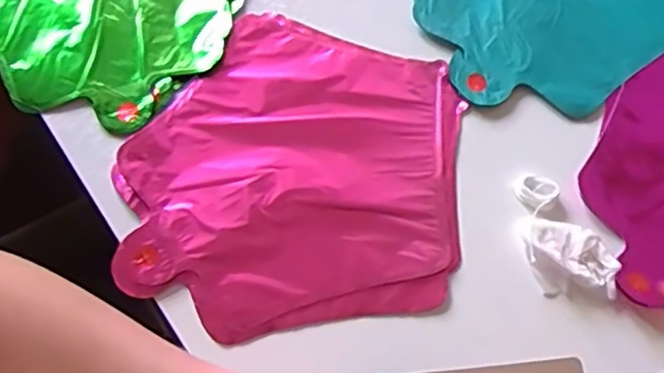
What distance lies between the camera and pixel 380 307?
456mm

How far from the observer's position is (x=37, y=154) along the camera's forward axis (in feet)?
3.658

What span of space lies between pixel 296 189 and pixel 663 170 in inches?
10.91

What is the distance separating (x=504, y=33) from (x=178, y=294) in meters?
0.327

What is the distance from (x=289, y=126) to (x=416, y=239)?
129 mm

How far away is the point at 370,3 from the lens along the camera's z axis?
0.543 metres

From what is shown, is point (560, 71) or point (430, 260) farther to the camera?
point (560, 71)

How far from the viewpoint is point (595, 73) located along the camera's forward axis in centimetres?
52.4

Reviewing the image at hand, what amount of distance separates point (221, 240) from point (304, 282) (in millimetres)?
67

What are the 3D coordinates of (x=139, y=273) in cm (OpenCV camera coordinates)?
(-13.3, 6.1, 45.2)

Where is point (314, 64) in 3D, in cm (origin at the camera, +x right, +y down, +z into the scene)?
(-1.4, -9.7, 52.0)

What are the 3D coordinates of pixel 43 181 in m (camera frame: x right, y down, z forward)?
(-0.502, -0.009, 1.143)

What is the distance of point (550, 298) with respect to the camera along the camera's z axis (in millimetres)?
464

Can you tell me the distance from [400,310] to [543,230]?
0.385 feet

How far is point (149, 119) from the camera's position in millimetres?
498

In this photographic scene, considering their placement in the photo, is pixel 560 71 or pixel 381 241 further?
pixel 560 71

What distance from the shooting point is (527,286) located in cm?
46.5

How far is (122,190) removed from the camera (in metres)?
0.477

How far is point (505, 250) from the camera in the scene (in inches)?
18.54

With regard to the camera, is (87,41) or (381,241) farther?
(87,41)

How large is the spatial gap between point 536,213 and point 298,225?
17.2 cm
